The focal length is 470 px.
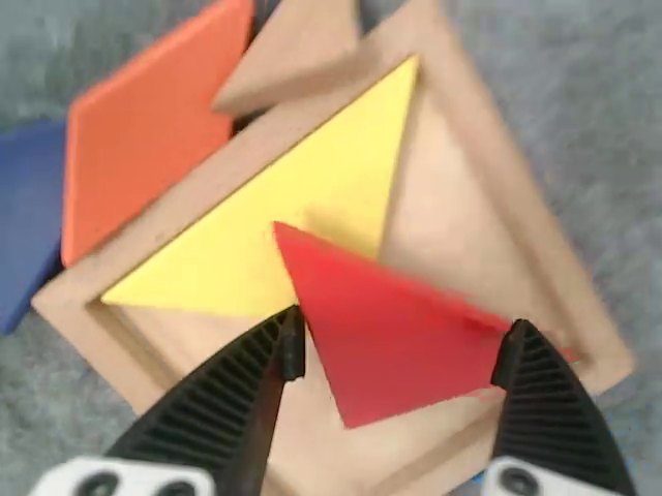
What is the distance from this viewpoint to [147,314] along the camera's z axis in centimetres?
13.5

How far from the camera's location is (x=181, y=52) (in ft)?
0.369

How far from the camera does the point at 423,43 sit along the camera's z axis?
121mm

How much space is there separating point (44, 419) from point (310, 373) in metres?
0.080

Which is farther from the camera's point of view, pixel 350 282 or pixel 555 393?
pixel 350 282

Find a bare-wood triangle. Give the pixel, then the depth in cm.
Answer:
[295, 47], 11.4 cm

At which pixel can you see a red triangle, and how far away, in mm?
[398,331], 130 mm

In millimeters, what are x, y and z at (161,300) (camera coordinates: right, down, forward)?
(-46, 16, 132)

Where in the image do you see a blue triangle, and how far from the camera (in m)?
(26,207), 0.118 m

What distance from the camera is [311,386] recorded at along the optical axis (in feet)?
0.475

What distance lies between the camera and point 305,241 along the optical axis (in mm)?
123

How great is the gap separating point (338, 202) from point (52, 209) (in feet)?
0.241

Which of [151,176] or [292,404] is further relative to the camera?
[292,404]

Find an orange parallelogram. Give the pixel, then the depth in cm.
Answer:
[146, 135], 11.6 cm

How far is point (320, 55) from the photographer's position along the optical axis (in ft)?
0.367

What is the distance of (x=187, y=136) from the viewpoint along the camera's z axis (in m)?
0.121

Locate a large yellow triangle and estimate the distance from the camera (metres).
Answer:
(311, 217), 0.130 metres

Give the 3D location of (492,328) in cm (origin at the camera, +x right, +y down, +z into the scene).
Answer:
(4.5, 2.3, 12.7)

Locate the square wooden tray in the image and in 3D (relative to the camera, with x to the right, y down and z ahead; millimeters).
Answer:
(522, 207), at (55, -10, 133)

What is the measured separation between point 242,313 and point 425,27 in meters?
0.092

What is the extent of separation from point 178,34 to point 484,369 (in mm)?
119

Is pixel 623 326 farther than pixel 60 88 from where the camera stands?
Yes

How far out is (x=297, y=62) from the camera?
11.3 cm
